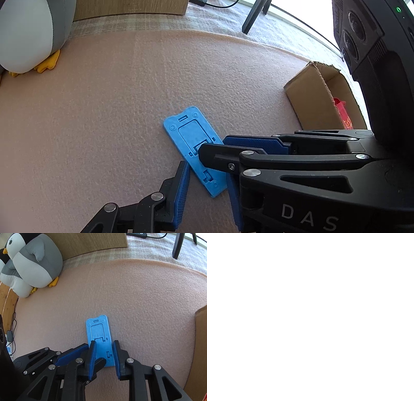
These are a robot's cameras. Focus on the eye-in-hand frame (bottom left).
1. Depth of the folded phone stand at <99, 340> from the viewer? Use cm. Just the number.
13
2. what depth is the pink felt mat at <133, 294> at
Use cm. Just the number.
13
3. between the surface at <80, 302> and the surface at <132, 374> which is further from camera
surface at <80, 302>
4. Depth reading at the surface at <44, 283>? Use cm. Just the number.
20
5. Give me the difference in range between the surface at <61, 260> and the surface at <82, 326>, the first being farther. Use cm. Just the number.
5
